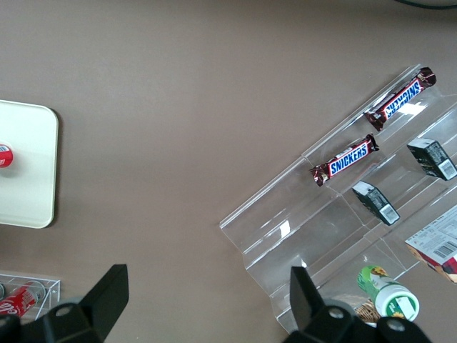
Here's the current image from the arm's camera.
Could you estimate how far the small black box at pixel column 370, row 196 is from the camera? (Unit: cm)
approximately 46.2 cm
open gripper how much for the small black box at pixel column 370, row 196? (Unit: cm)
approximately 3.5 cm
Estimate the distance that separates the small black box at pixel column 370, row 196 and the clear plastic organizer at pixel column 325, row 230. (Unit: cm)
approximately 17.8 cm
